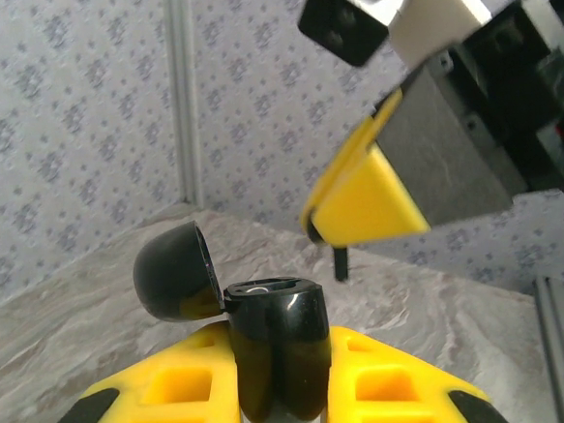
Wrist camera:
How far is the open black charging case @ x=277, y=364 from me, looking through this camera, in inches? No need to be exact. Looks like 3 inches.
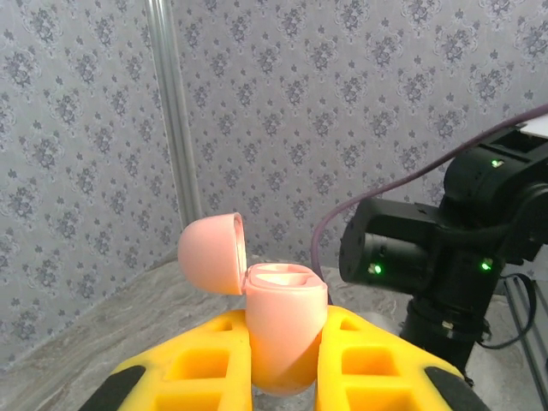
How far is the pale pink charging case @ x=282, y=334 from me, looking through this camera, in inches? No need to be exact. Looks like 3 inches.
